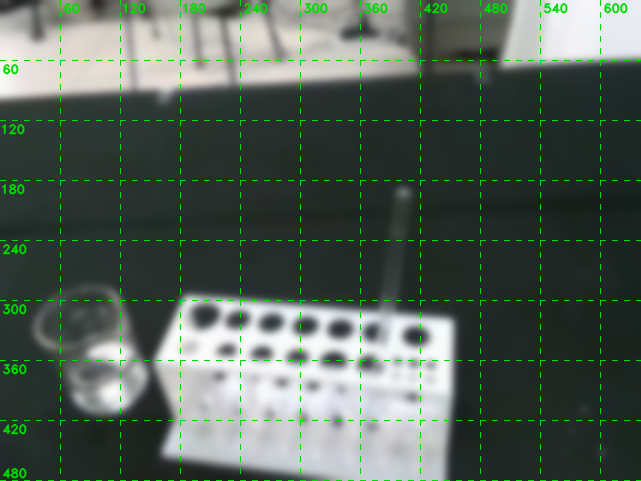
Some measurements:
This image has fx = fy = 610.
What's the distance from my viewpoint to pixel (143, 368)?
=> From the lens, pixel (143, 368) is about 55.8 centimetres away.
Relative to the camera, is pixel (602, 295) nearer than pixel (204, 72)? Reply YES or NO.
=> YES.
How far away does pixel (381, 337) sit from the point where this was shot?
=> From where the picture was taken, pixel (381, 337) is about 43.4 centimetres away.
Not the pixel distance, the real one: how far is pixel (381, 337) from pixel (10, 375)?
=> The Euclidean distance from pixel (381, 337) to pixel (10, 375) measures 37.2 centimetres.
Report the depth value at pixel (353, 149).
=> The distance from the camera to pixel (353, 149) is 82.8 centimetres.
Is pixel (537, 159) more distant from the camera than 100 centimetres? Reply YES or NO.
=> NO.
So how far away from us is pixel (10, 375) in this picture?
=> Relative to the camera, pixel (10, 375) sits at a depth of 58.2 centimetres.
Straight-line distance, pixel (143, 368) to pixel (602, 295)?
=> The distance separating pixel (143, 368) and pixel (602, 295) is roughly 44.6 centimetres.
